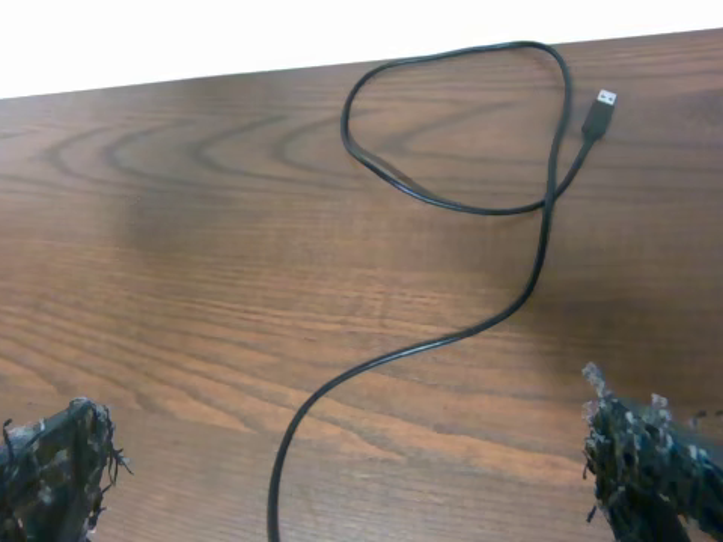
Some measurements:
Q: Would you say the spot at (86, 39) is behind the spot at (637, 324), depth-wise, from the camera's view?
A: Yes.
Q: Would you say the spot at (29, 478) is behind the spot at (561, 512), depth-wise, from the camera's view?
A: No.
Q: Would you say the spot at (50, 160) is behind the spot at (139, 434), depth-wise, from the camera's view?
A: Yes.
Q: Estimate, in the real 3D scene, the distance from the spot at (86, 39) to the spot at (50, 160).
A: 5.4 inches.
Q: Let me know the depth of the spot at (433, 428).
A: 12.0 inches.
